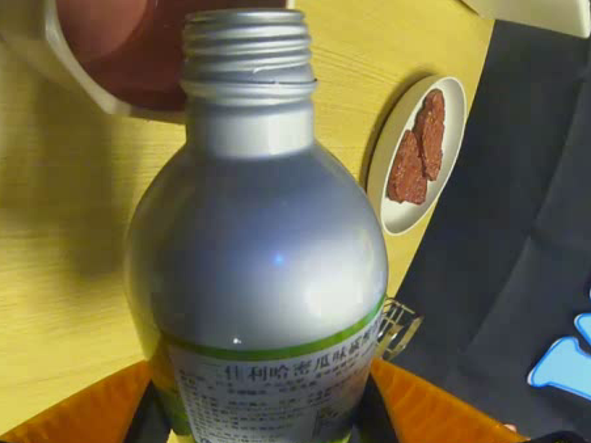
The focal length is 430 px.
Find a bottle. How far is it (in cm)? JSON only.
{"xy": [254, 244], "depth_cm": 7.8}
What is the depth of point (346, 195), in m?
0.090
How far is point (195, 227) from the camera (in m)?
0.080
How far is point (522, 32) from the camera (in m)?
0.590
